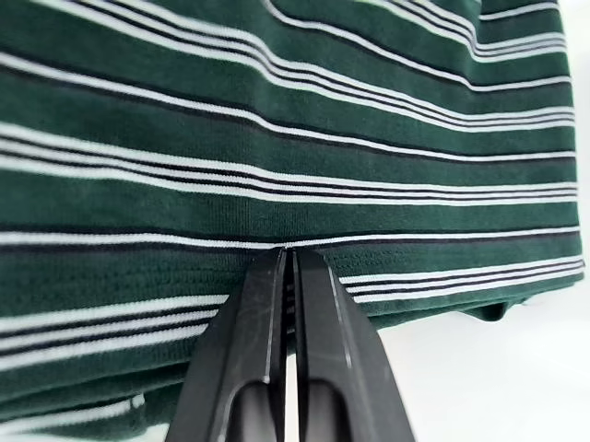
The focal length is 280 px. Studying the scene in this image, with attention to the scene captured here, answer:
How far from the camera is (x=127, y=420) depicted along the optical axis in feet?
0.263

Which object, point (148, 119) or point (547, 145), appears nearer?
point (148, 119)

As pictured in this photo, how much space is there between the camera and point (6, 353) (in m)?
0.067

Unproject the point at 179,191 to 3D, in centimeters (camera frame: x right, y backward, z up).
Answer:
(-3.6, -8.8, 1.4)

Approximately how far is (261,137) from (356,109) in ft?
0.155

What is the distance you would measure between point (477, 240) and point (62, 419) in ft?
0.549

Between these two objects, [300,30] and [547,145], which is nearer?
[300,30]

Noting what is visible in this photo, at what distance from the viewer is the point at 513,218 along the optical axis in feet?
0.468

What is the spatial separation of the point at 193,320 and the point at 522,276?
0.502 ft

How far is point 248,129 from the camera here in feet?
0.320

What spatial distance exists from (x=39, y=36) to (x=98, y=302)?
0.079m

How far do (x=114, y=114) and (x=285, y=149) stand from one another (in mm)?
55

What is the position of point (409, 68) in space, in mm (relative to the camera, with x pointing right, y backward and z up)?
(55, -135, 81)

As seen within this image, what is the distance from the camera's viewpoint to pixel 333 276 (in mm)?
75

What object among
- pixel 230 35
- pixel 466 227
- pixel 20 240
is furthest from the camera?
pixel 466 227

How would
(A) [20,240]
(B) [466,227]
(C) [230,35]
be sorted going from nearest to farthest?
(A) [20,240], (C) [230,35], (B) [466,227]

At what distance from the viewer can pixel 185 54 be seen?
0.302 ft

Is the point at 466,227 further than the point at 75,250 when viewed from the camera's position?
Yes

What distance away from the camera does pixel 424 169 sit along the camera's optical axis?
0.425ft

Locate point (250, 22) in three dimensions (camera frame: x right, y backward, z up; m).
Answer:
(-0.016, -0.101, 0.078)

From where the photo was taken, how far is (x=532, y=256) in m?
0.143

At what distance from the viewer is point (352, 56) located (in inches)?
4.79

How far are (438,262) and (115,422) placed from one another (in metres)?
0.127
